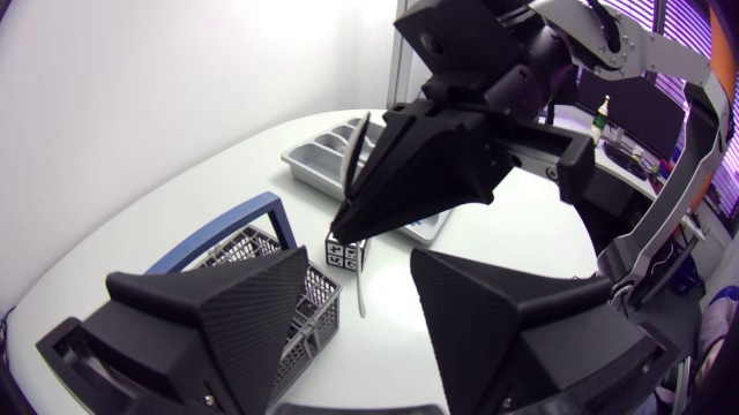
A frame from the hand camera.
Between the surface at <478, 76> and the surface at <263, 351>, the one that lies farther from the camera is the surface at <478, 76>.
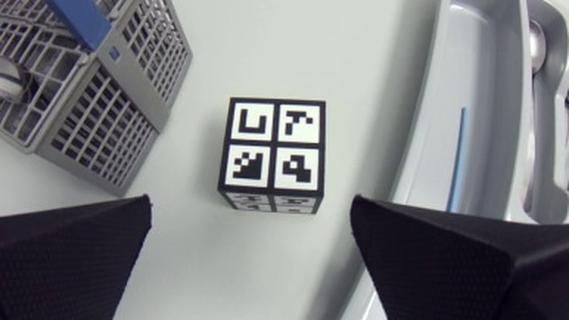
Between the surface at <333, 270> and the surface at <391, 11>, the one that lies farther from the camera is the surface at <391, 11>.
